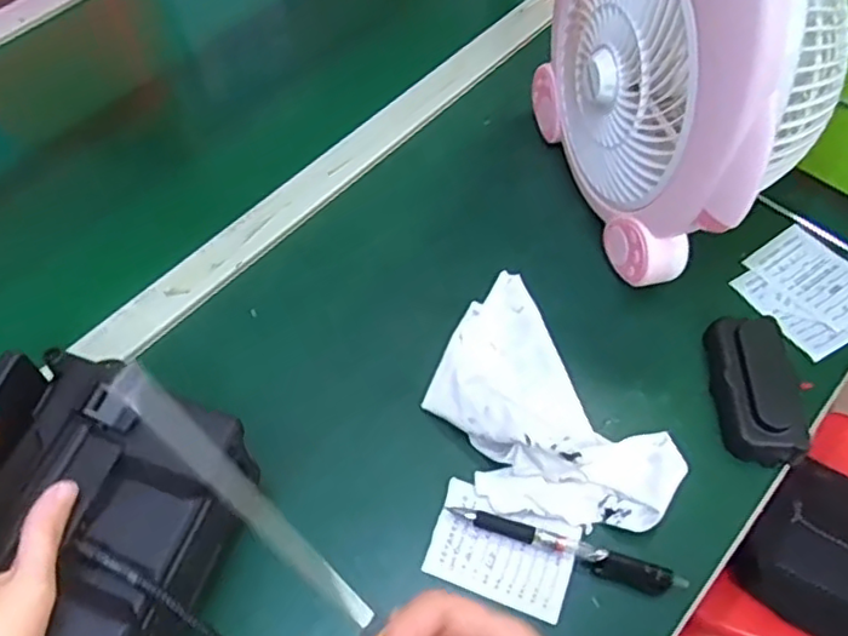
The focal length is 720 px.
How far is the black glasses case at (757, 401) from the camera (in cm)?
50.1
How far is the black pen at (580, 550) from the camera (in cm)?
45.0
